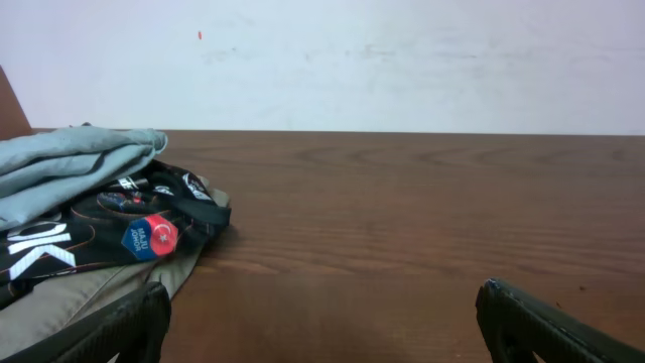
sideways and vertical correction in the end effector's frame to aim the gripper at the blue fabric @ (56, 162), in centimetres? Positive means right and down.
(-20.5, 2.4)
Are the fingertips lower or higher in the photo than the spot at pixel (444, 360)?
higher
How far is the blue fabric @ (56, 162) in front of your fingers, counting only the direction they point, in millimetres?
158
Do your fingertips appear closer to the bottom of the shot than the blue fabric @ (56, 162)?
yes
